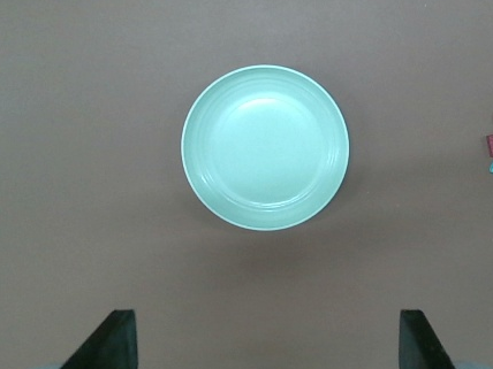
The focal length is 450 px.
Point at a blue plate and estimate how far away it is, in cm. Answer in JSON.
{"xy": [264, 139], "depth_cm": 54.8}
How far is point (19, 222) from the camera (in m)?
0.56
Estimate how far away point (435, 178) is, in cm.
56.5
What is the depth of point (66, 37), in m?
0.53
